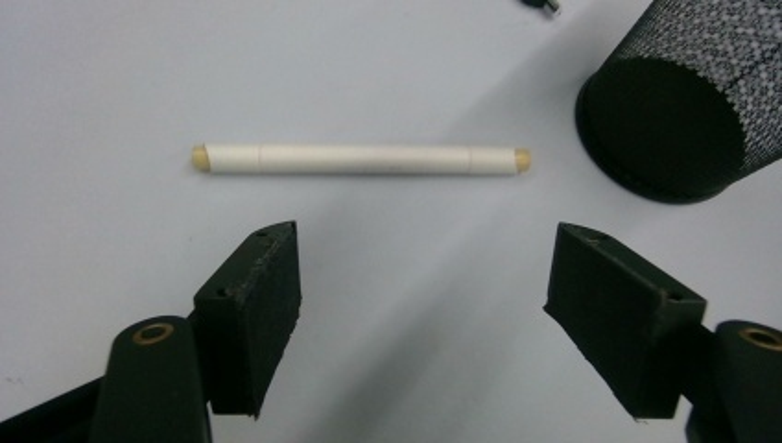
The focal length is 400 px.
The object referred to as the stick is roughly 15 cm long.
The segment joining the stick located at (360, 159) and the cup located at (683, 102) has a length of 13 cm.
